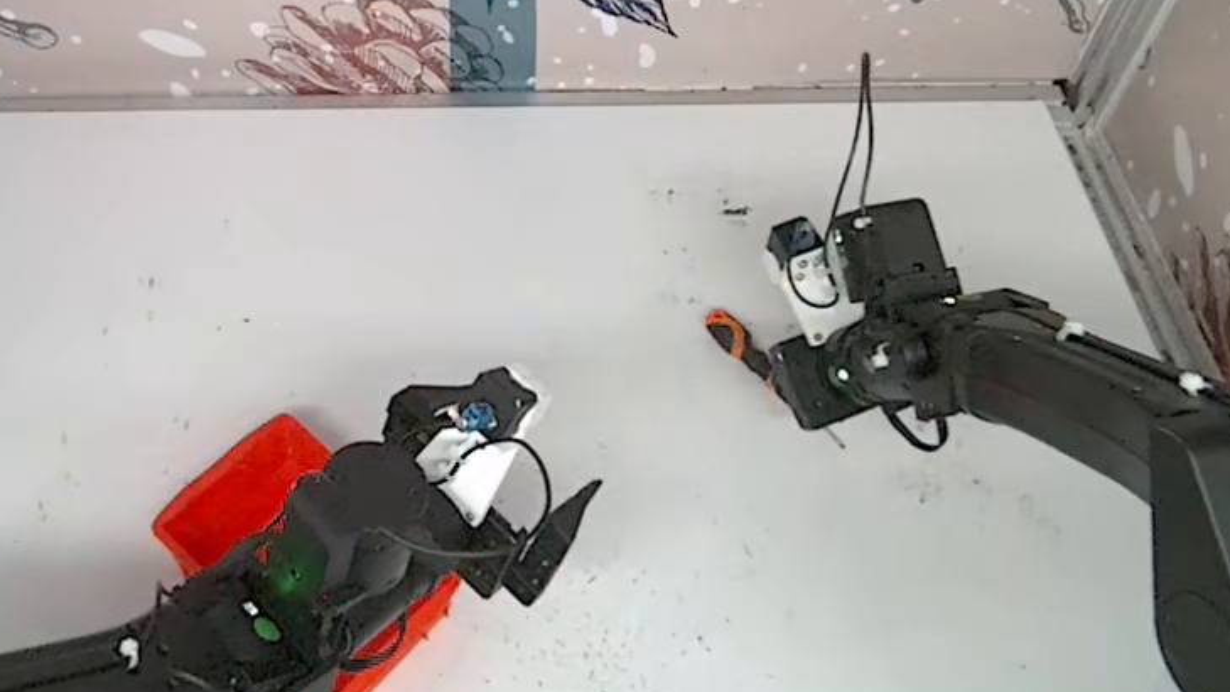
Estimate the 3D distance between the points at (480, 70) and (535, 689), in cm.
62.1
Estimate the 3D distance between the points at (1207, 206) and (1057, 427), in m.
0.625
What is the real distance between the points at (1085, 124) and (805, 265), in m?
0.560
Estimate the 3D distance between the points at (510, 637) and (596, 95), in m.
0.581
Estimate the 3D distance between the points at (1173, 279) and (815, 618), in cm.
53.1
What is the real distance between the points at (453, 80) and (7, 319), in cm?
49.4
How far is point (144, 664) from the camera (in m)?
0.565
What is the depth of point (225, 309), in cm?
107.6
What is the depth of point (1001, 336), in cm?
66.8
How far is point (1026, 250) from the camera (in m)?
1.119
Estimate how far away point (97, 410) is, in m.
1.042
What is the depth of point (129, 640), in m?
0.563
